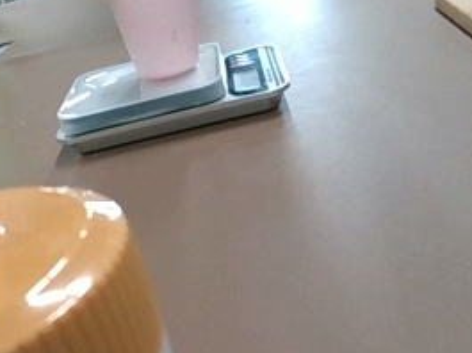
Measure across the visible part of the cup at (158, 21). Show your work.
Real span ≈ 6.7 cm
Opposite edges: (121, 34), (197, 9)
Span in pixels = sqrt((197 - 121)^2 + (34 - 9)^2) = 80 px
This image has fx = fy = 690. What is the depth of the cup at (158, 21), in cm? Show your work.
Distance from the camera = focal length * real span / span in pixels = 690 * 6.7 / 80 = 57.8 cm
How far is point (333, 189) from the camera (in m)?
0.423
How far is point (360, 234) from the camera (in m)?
0.372
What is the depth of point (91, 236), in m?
0.088
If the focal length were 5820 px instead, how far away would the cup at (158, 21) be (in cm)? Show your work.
Distance from the camera = focal length * real span / span in pixels = 5820 * 6.7 / 80 = 487.4 cm
